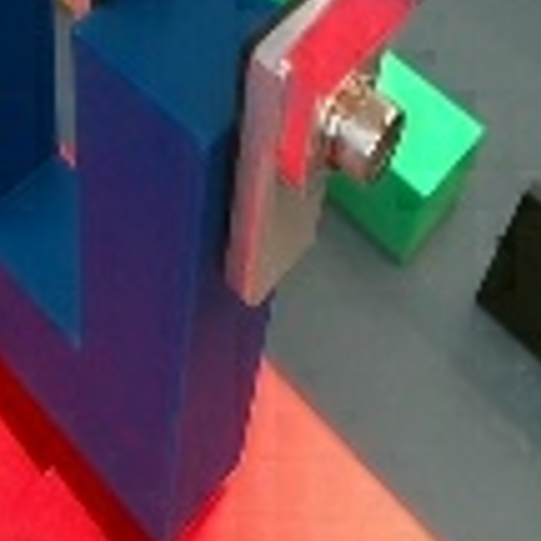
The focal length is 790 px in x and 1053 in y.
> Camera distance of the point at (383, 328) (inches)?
about 12.6 inches
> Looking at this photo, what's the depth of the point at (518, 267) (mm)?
about 315 millimetres
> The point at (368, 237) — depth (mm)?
about 343 millimetres
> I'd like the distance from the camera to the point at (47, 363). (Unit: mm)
about 188 millimetres
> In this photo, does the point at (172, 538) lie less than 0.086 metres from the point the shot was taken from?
no
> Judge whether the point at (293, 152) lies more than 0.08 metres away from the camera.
yes
